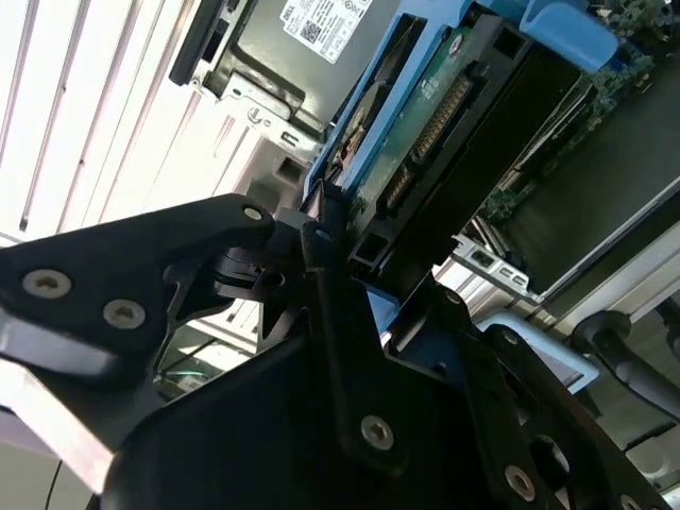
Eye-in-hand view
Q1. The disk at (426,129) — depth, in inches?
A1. Around 4.2 in.

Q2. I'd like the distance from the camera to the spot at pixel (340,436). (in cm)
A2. Depth: 6.2 cm.

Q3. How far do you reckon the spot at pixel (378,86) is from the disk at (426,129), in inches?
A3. The distance is about 2.7 in.

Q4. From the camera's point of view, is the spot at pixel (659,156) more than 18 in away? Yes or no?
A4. No

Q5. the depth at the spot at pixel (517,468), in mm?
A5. Its depth is about 71 mm.

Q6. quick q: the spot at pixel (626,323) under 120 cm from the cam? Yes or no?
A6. Yes

